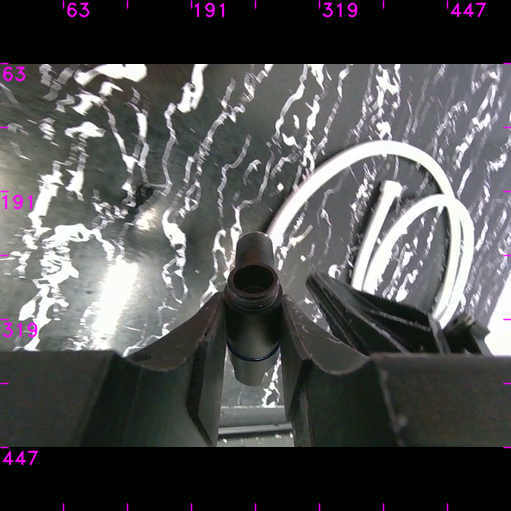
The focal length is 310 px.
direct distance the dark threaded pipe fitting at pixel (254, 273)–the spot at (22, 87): 20.8 cm
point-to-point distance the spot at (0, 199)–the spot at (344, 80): 33.8 cm
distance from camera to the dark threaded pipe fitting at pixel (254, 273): 13.0 cm
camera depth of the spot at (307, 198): 35.2 cm
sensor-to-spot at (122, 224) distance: 25.6 cm
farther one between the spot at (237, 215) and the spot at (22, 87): The spot at (237, 215)
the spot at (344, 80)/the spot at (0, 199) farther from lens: The spot at (344, 80)
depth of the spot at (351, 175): 37.8 cm
